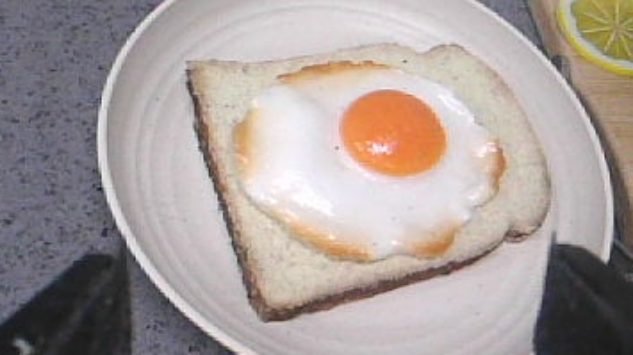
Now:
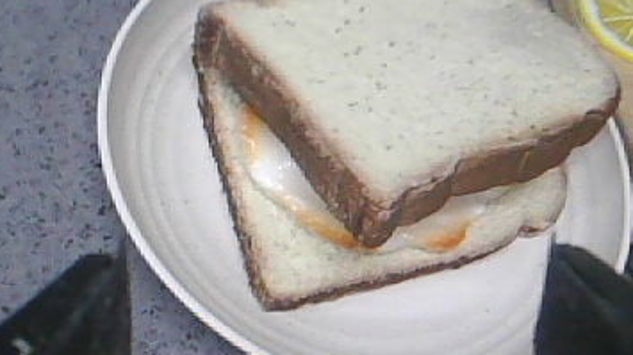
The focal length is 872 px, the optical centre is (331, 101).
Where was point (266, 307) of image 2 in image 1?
[264, 318]
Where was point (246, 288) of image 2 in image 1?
[245, 300]
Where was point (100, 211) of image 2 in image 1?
[103, 233]
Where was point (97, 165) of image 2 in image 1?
[98, 188]
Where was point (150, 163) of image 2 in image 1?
[150, 184]
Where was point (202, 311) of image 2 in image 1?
[202, 322]
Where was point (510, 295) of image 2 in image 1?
[500, 299]
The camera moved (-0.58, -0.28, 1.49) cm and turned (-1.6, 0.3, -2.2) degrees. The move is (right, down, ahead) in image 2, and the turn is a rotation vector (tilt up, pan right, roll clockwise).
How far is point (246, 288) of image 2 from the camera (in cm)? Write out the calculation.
Match in image 1: (245, 300)
Lens distortion: small
Corrected for the turn = (245, 300) rotated by (1.6, -0.3, 2.2) degrees = (234, 271)
Shift in y = 271 - 288 = -17 px
Pixels from centre = 271 - 101 = 170 px
Depth = (focal length * move down - pixels from centre * move ahead) / shift = (872 * (-0.28) - 170 * 1.49) / (-17) = (-244.16 - 253.3) / (-17) = -497.46 / (-17) = 29.3 cm
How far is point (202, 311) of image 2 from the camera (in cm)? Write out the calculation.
Match in image 1: (202, 322)
Lens distortion: small
Corrected for the turn = (202, 322) rotated by (1.6, -0.3, 2.2) degrees = (190, 291)
Shift in y = 291 - 311 = -20 px
Pixels from centre = 291 - 101 = 190 px
Depth = (focal length * move down - pixels from centre * move ahead) / shift = (872 * (-0.28) - 190 * 1.49) / (-20) = (-244.16 - 283.1) / (-20) = -527.26 / (-20) = 26.4 cm
